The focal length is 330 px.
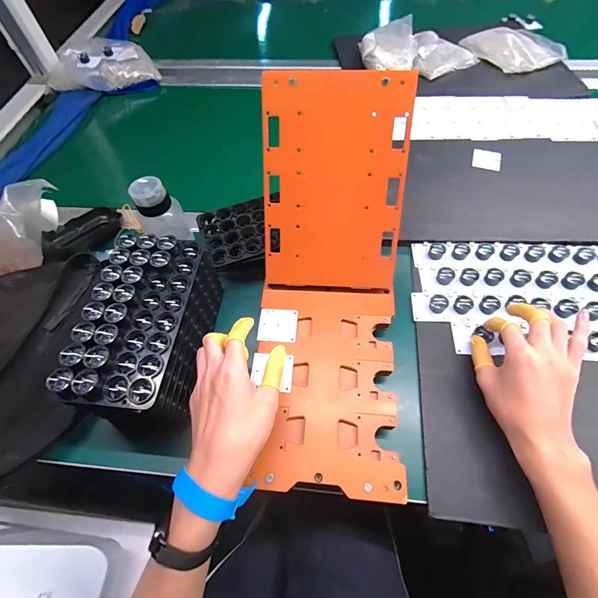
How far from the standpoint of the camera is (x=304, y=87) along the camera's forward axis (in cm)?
34.4

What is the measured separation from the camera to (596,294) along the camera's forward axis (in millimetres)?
437

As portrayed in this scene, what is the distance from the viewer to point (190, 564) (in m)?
0.26

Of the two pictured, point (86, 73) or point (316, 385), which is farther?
point (86, 73)

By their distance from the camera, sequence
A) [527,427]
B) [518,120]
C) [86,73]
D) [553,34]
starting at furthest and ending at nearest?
[553,34] > [86,73] > [518,120] > [527,427]

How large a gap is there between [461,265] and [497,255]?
0.174 ft

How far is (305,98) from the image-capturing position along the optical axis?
34.7 cm

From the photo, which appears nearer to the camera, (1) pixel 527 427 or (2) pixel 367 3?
(1) pixel 527 427

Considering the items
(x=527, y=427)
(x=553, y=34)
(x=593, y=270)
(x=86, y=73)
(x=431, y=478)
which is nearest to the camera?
(x=527, y=427)

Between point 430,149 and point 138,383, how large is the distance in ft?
1.92

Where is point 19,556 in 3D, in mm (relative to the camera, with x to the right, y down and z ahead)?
(-323, 298, 378)

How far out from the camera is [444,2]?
3.364 ft

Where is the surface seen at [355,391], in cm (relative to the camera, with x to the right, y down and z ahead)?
(6.3, 10.3, 36.5)

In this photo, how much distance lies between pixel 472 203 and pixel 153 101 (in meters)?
0.77

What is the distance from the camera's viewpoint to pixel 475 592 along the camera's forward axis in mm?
665

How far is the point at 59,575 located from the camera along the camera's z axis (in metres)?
0.39

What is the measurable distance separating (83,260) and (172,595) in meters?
0.40

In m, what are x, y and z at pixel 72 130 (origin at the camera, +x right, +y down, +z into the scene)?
(-0.477, -0.354, 0.689)

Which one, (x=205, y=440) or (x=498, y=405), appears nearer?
(x=205, y=440)

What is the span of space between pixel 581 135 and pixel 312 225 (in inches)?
22.42

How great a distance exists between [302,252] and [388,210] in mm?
113

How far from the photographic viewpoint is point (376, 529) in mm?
433

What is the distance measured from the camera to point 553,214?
19.91 inches
